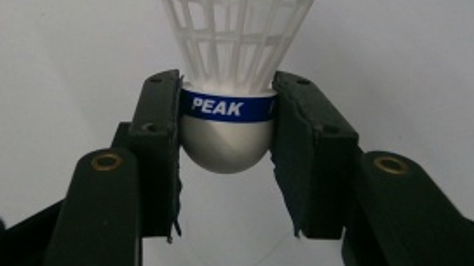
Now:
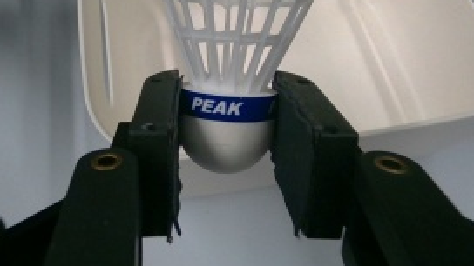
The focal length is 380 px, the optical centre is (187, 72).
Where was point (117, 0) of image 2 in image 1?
out of view
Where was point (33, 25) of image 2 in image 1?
out of view
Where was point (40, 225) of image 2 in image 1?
on the gripper
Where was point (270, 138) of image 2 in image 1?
on the gripper
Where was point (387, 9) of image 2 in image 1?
out of view
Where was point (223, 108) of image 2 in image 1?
moved
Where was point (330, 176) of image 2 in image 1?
on the gripper
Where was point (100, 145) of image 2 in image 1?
out of view
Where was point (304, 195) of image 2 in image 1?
on the gripper
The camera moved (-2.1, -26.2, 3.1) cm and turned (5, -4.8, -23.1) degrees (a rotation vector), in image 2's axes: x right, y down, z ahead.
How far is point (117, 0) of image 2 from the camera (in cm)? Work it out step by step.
Match in image 1: out of view, so can't triangulate
Depth by eye ≈ 27.7 cm
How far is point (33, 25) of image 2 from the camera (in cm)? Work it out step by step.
Match in image 1: out of view, so can't triangulate
Depth by eye ≈ 36.1 cm
